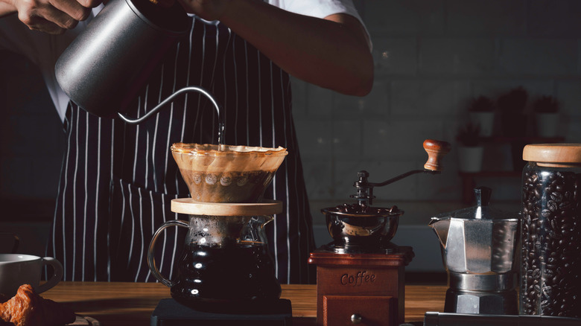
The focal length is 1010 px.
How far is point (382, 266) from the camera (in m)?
1.04
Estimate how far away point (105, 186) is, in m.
1.58
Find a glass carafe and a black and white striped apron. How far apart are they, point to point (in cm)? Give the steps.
Glass carafe: at (221, 260), depth ≈ 104.0 cm
Black and white striped apron: at (150, 175), depth ≈ 156.7 cm
Offset across the image ≈ 16.8 cm
Depth offset = 156.7 - 104.0 = 52.7 cm
Straight-line distance = √(offset across the image² + depth offset²) = √(16.8² + 52.7²) = 55.3 cm
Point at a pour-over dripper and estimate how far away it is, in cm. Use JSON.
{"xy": [226, 171], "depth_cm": 101.6}
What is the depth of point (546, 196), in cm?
101.2
